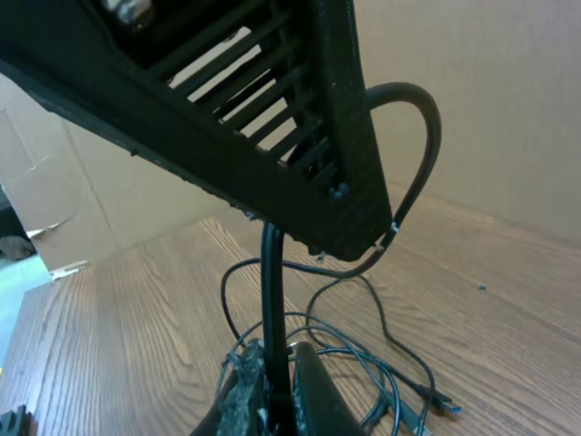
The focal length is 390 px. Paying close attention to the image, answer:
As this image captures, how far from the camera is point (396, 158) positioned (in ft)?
2.812

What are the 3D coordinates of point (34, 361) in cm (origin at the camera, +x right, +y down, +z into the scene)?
(-40.0, 22.4, 61.1)

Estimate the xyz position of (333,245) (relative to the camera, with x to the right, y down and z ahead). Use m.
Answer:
(0.009, 0.006, 0.084)

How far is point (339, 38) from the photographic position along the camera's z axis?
0.233 ft

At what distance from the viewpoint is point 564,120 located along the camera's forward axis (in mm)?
514

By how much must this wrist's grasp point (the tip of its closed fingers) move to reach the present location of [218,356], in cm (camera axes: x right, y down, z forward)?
(-9.4, 14.8, 42.3)

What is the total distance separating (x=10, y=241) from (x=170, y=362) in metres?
3.912

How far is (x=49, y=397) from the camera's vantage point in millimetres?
529

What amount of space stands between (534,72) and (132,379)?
67.8 centimetres

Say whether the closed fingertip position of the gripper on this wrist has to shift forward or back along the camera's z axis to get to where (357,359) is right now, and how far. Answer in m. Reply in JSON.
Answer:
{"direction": "forward", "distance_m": 0.366}

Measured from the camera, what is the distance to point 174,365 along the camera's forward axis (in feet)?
1.724

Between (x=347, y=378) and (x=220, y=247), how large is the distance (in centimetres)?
43.4

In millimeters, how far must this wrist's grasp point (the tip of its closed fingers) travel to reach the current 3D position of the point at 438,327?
435

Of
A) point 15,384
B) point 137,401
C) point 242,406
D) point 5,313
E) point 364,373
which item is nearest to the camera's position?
point 242,406

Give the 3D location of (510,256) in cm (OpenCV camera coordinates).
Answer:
(31.9, 5.5, 56.9)

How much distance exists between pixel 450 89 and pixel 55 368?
767 millimetres

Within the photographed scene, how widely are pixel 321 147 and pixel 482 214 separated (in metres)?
0.690

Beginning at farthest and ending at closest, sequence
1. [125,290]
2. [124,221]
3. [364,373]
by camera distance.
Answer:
[124,221]
[125,290]
[364,373]

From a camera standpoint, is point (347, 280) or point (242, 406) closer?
point (242, 406)

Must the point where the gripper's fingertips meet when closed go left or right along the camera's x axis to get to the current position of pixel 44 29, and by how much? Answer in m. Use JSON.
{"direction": "left", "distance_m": 0.031}

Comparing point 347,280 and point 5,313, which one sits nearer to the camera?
point 347,280

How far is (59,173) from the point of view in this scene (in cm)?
81.1

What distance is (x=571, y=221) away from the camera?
1.810 ft

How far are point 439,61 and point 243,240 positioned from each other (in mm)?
490

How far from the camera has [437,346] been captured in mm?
452

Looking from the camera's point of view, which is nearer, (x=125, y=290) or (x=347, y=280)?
(x=347, y=280)

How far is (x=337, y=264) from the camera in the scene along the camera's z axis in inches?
25.57
